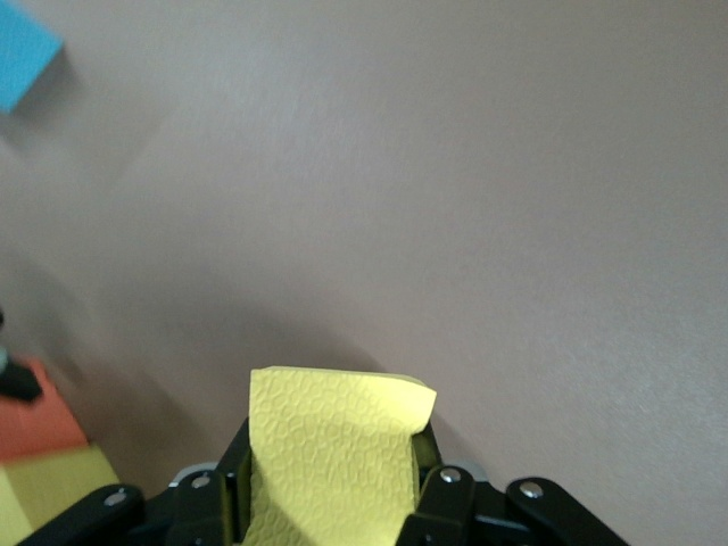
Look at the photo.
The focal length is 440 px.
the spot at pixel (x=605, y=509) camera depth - 20.2 cm
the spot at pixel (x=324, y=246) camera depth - 24.0 cm
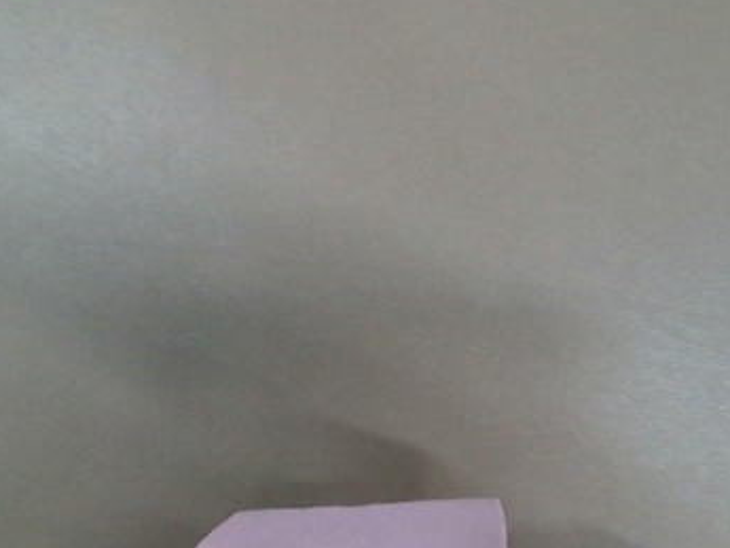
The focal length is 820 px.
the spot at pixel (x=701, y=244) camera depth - 22.2 cm
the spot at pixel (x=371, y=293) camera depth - 23.8 cm
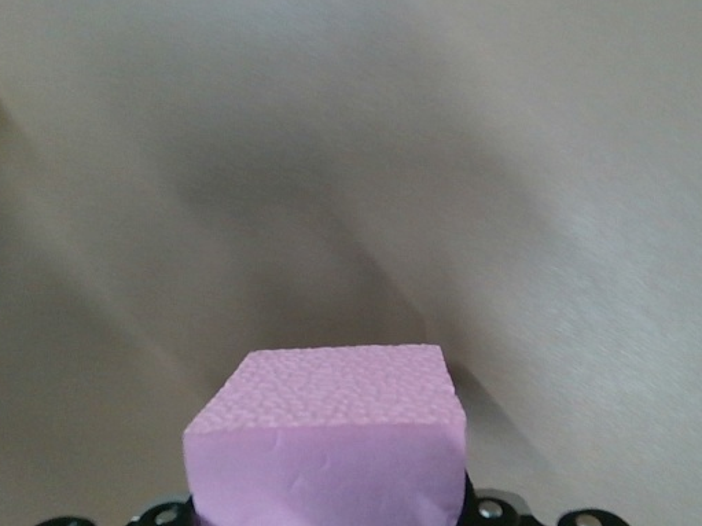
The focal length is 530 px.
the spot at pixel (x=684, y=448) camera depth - 17.2 cm
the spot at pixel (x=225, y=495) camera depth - 11.3 cm
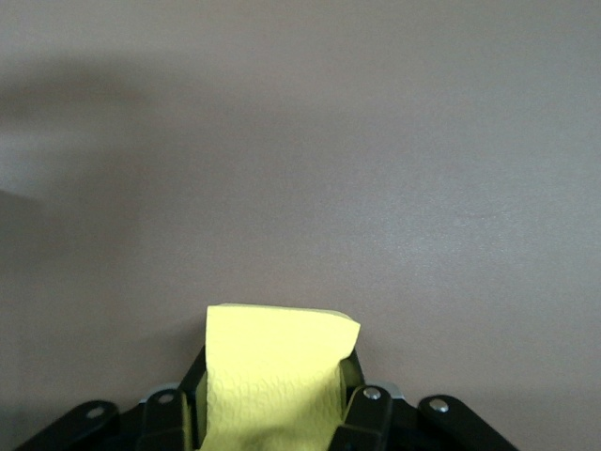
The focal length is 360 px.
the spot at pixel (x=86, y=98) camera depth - 22.5 cm
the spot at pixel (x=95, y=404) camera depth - 10.6 cm
